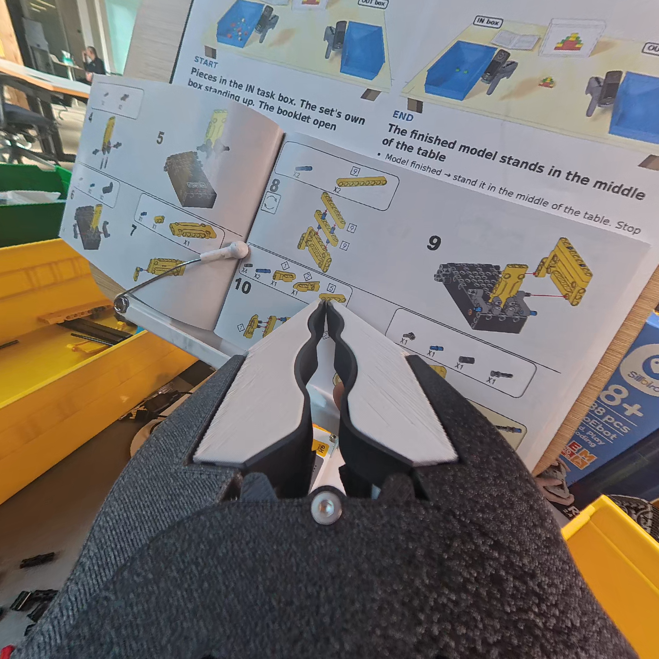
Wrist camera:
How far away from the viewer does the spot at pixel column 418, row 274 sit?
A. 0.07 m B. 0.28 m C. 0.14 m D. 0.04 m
C

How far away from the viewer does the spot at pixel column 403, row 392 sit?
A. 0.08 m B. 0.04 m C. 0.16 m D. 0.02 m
A

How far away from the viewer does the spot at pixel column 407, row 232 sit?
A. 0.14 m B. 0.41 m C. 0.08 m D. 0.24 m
A

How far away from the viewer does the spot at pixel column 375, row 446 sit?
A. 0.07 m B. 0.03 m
A

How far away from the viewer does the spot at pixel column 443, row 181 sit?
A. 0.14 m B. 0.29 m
A

